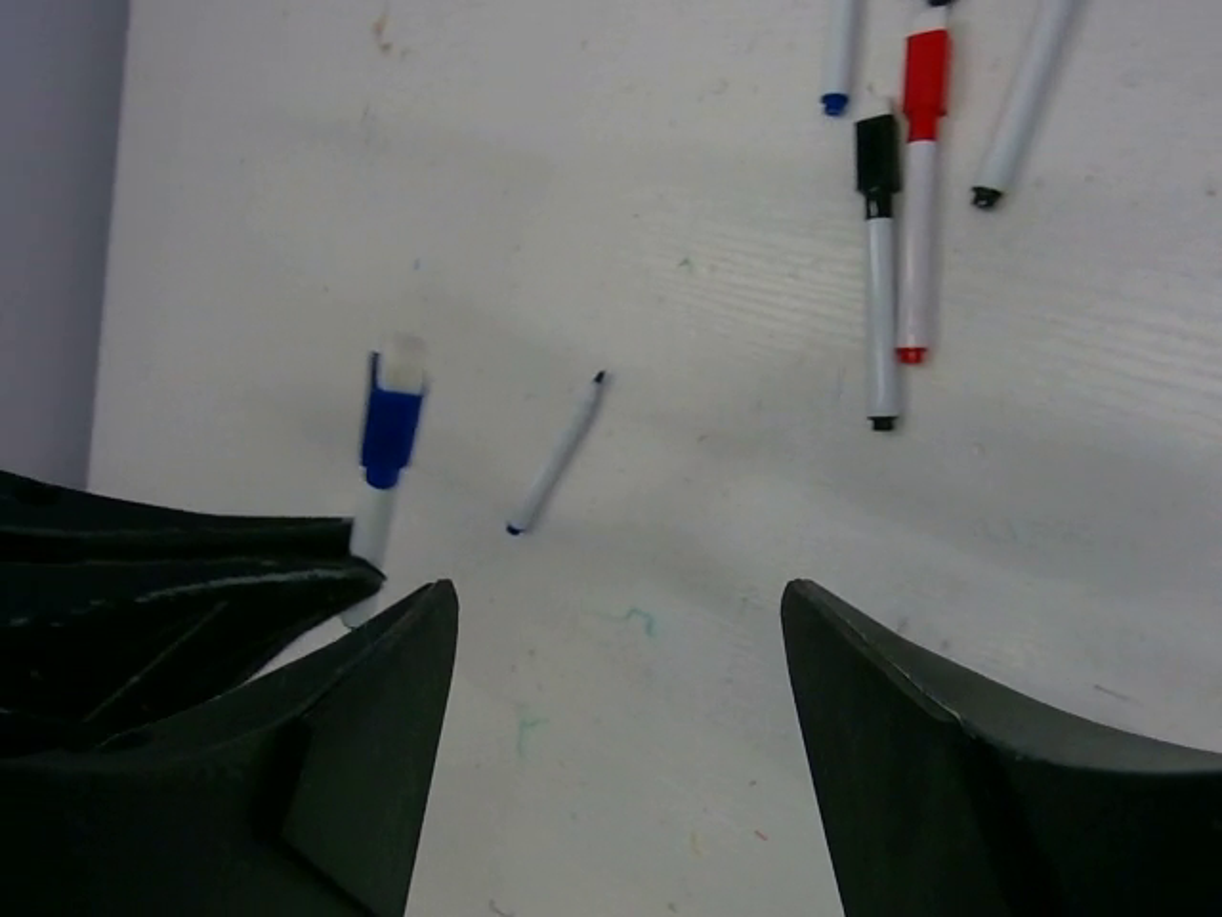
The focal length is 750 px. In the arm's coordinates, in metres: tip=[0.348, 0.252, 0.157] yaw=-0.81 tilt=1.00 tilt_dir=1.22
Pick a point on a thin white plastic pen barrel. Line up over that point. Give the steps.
Thin white plastic pen barrel: pixel (524, 520)
Where the gripper would land: (855, 512)
Error right in the picture: about -0.153 m
Error up in the picture: about -0.009 m
Picture right, in the arm's axes = (cos(yaw), sin(yaw)) = (cos(-0.81), sin(-0.81)) = (0.689, -0.724)
Picture up, in the arm's axes = (-sin(yaw), cos(yaw)) = (0.724, 0.689)
Move = error right * picture right + error up * picture up = -0.153 * (0.689, -0.724) + (-0.009) * (0.724, 0.689) = (-0.112, 0.105) m
New position = tip + move = (0.348, 0.252) + (-0.112, 0.105) = (0.236, 0.357) m
Length of the move = sqrt((-0.112)^2 + 0.105^2) = 0.154 m
Lined up before the move (within 0.02 m)? 0.154 >= 0.02, so no
